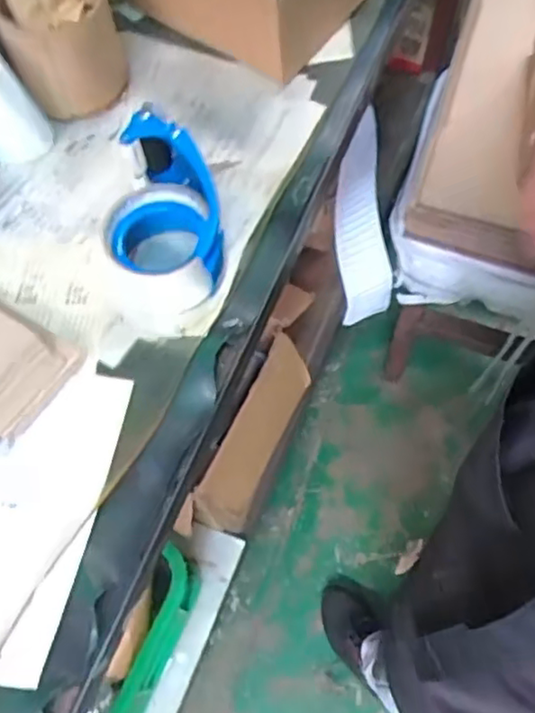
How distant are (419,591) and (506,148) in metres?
0.669

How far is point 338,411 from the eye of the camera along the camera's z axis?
4.177 ft

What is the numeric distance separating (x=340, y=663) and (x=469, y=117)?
0.874 metres

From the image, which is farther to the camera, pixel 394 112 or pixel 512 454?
pixel 394 112

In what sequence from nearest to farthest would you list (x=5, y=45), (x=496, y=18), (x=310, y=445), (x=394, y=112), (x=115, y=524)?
(x=115, y=524)
(x=5, y=45)
(x=496, y=18)
(x=394, y=112)
(x=310, y=445)

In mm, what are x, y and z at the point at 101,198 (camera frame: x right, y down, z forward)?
(-141, -134, 570)

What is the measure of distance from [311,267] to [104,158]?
1.518ft

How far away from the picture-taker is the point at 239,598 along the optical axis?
44.51 inches

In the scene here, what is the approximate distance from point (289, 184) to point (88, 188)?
0.173 m

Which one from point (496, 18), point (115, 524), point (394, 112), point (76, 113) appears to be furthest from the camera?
point (394, 112)

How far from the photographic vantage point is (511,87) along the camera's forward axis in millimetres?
877

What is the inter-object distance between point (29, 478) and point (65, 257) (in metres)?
0.184

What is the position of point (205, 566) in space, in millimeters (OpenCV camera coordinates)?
(-80, 276, 840)

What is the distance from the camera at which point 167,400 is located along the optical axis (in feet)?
1.552

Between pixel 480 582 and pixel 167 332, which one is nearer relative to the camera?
pixel 480 582

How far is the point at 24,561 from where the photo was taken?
0.443m

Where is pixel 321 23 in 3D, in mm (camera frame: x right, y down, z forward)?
(56, -343, 687)

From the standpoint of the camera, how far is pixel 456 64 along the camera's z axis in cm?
83.3

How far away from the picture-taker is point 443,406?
4.189ft

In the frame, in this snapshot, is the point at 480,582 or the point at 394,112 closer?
the point at 480,582

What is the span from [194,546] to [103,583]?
1.424 feet

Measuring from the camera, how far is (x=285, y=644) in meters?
1.136

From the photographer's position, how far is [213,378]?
0.481 m
